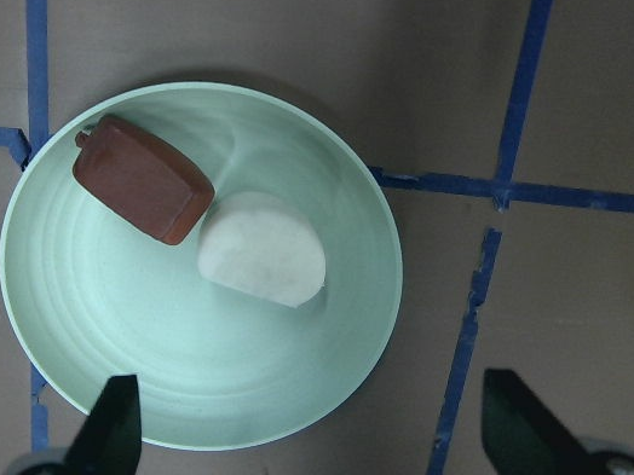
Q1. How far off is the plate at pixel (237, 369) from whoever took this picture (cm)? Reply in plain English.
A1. The plate at pixel (237, 369) appears at a camera distance of 31.4 centimetres.

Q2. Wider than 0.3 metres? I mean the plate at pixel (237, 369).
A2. no

